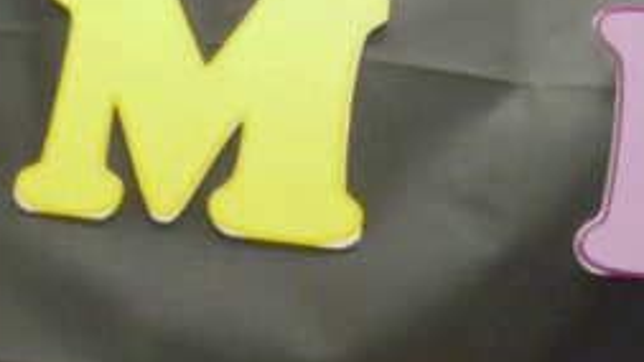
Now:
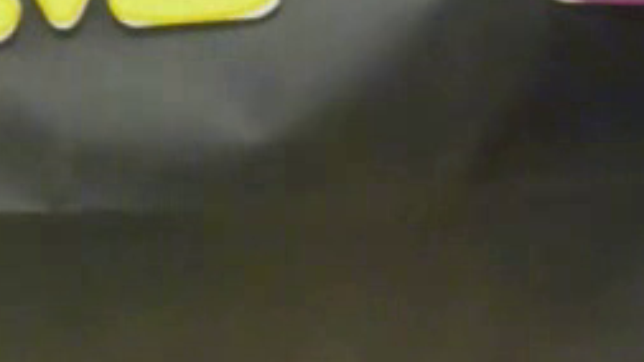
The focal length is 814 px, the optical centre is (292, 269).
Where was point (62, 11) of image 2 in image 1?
[162, 204]
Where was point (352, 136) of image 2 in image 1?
[400, 358]
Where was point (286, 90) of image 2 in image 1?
[353, 318]
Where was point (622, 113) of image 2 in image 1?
[618, 361]
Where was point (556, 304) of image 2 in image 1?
out of view
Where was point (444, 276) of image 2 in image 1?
out of view
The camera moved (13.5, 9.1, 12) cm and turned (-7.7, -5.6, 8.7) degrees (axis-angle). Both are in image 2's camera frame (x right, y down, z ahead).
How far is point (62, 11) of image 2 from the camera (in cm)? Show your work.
Match in image 1: (162, 204)
Lens distortion: too large to triangulate
Estimated depth ≈ 66.5 cm
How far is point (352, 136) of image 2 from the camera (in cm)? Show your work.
Match in image 1: (400, 358)
Lens distortion: too large to triangulate
Estimated depth ≈ 64.1 cm
